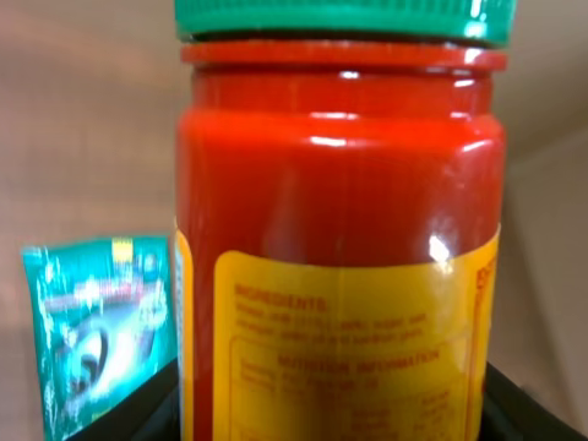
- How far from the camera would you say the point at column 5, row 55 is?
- approximately 49.5 cm
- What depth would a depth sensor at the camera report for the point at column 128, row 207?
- approximately 50.0 cm
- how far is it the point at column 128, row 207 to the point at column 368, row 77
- approximately 49.8 cm
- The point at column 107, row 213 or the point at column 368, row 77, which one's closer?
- the point at column 368, row 77
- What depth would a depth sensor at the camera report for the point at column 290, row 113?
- approximately 5.0 cm
